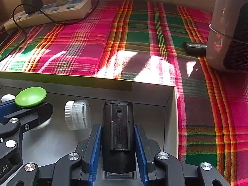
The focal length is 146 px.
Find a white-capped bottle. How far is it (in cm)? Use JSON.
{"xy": [77, 114], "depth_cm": 11.7}
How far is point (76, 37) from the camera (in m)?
0.232
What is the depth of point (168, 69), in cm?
17.5
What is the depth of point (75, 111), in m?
0.118
